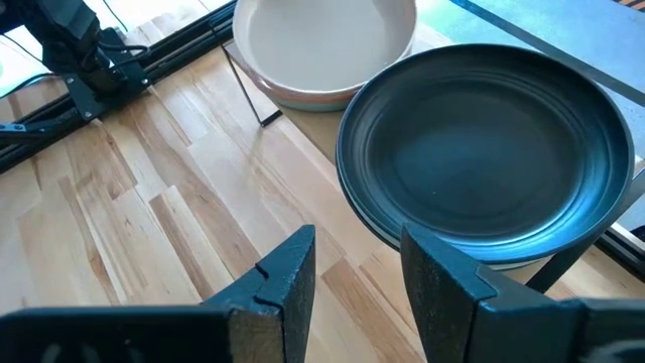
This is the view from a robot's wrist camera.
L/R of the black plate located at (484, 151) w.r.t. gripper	Right.
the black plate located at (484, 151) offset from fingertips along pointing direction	15.0 centimetres.
